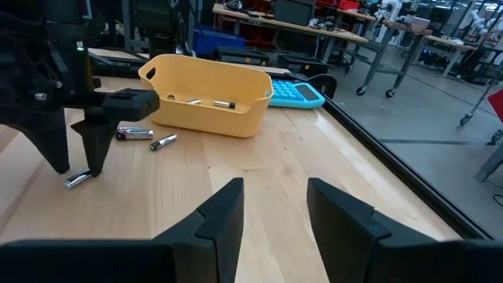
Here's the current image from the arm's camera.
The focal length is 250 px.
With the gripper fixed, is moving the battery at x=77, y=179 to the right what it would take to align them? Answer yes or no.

Yes.

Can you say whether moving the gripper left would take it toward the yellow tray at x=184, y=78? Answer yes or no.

Yes.

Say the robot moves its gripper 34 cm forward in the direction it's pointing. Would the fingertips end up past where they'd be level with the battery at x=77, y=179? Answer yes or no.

Yes.

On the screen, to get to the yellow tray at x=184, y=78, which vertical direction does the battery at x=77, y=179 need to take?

Up.

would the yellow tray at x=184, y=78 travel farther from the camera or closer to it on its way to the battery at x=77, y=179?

Closer.

